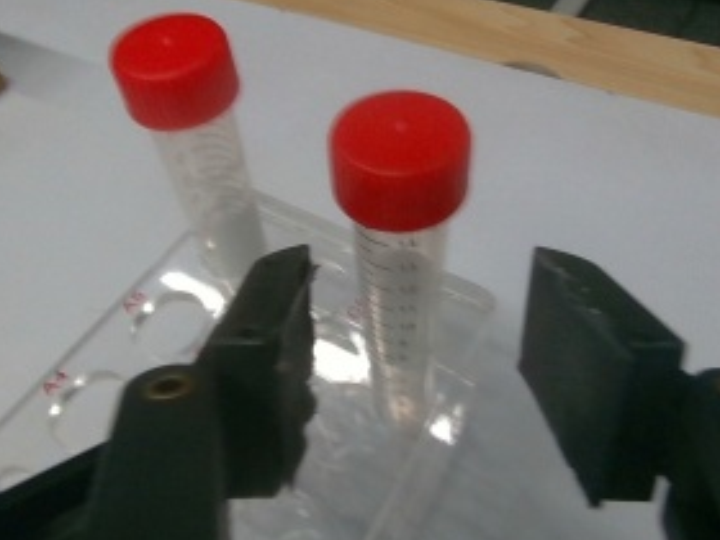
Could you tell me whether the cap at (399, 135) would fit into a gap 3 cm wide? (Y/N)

Y

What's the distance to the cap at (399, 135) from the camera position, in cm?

7.8

